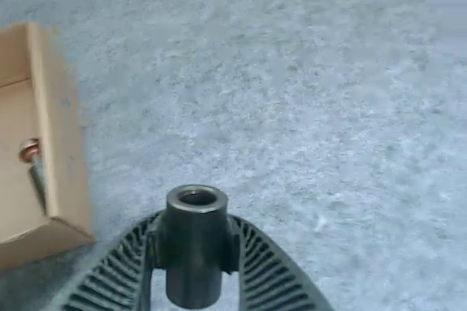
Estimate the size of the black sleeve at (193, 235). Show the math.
Real size ≈ 3.8 cm
Edges: (189, 185), (199, 308)
Size in pixels = √((199 - 189)² + (308 - 185)²) = 123 px
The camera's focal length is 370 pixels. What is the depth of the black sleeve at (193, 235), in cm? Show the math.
Depth = focal length · real size / size in pixels = 370 · 3.8 / 123 = 11.4 cm
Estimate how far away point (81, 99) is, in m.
0.286
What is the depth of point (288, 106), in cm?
25.9
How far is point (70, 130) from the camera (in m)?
0.250
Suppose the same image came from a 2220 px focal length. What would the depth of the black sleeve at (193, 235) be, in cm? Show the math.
Depth = focal length · real size / size in pixels = 2220 · 3.8 / 123 = 68.6 cm
